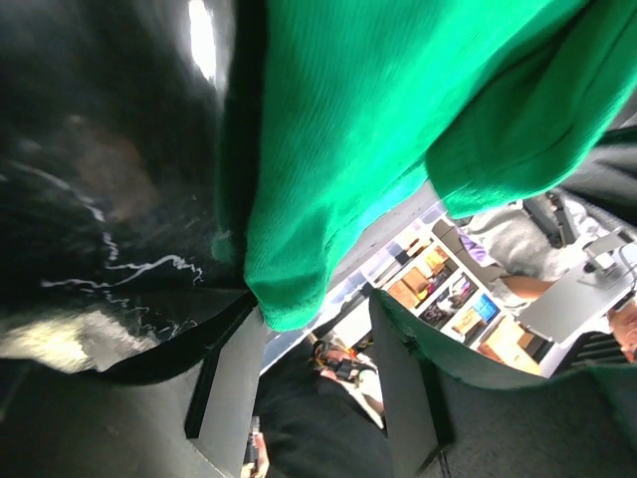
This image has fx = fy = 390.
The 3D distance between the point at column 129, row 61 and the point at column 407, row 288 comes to one hundred sixty inches.
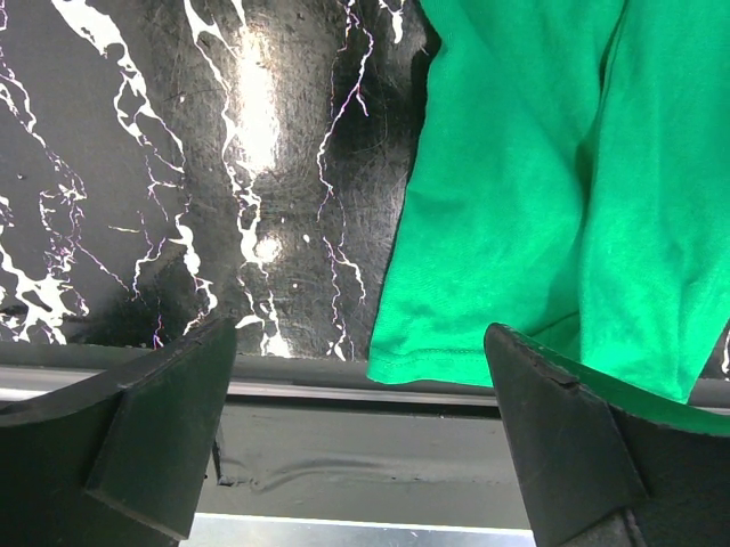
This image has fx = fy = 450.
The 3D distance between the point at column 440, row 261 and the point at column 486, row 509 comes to nine inches.
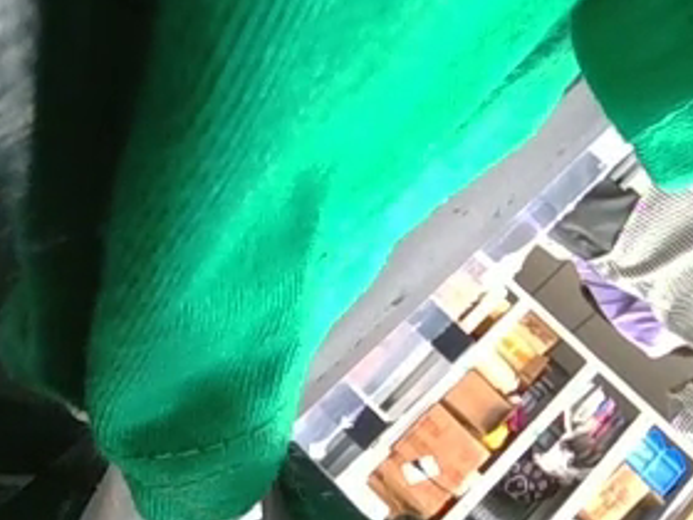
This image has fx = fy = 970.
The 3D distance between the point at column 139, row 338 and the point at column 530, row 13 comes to two inches.
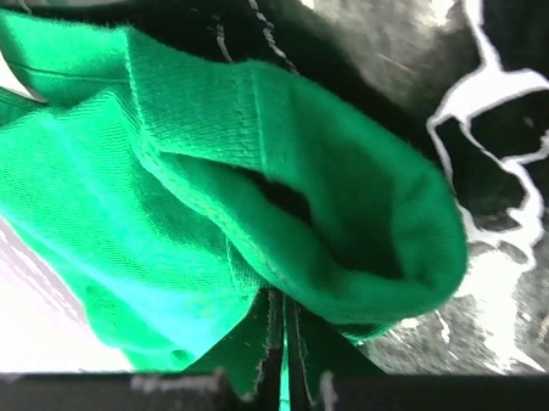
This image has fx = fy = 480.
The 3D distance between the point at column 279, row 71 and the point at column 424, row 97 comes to one inch.
